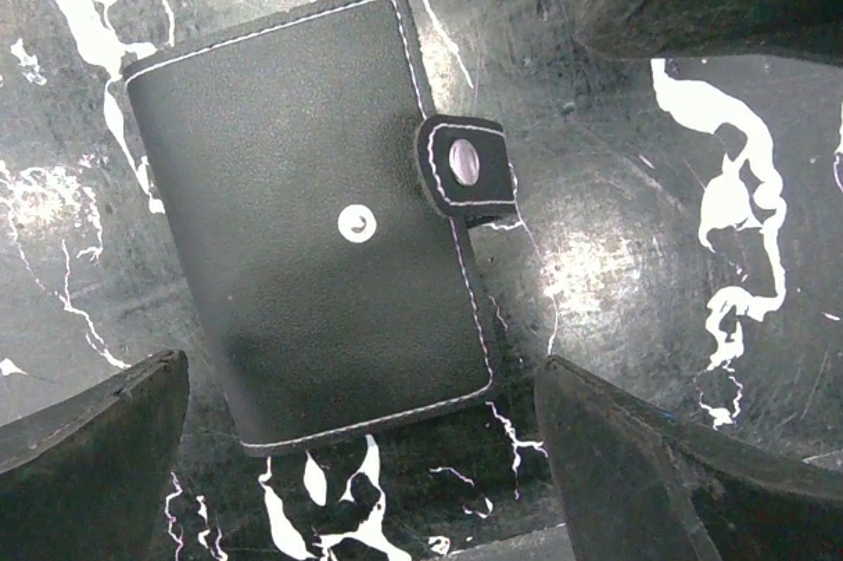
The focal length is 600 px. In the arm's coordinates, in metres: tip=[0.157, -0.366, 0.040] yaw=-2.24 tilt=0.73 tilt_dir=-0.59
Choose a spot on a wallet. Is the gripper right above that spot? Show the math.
Wallet: at (329, 184)
Spot straight below the gripper: (359, 365)
Gap right in the image: about -0.007 m
Gap up in the image: about 0.044 m
Image right, in the arm's axes = (cos(yaw), sin(yaw)) = (cos(-2.24), sin(-2.24)) = (-0.620, -0.784)
Image up, in the arm's axes = (-sin(yaw), cos(yaw)) = (0.784, -0.620)
Move = gap right * image right + gap up * image up = -0.007 * (-0.620, -0.784) + 0.044 * (0.784, -0.620) = (0.039, -0.022) m
Target = tip + move = (0.157, -0.366) + (0.039, -0.022) = (0.196, -0.388) m
Distance to move = sqrt(0.039^2 + (-0.022)^2) = 0.045 m
Lined up (within 0.02 m)? 0.045 >= 0.02, so no
